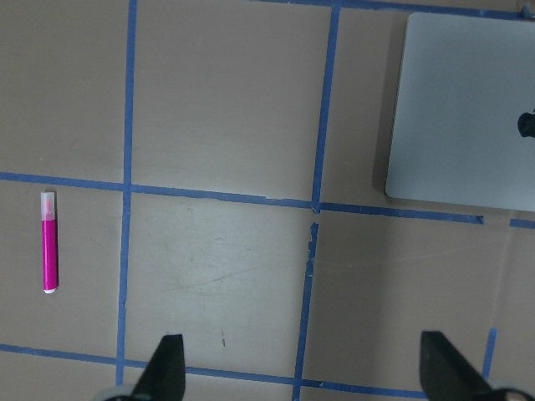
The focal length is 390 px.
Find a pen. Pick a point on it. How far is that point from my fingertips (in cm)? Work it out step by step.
Where the fingertips would meet: pixel (299, 341), depth ≈ 16.0 cm
Pen: pixel (50, 242), depth ≈ 50.2 cm
Ahead = object depth - fingertip depth = 50.2 - 16.0 = 34.2 cm
Right of the fingertips ≈ -29.6 cm
Down from the fingertips ≈ -0.5 cm
Straight-line distance = sqrt(ahead^2 + right^2 + down^2) = sqrt(34.2^2 + (-29.6)^2 + (-0.5)^2) = 45.2 cm
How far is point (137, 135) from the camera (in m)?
0.485
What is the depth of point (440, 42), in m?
0.447
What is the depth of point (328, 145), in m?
0.474
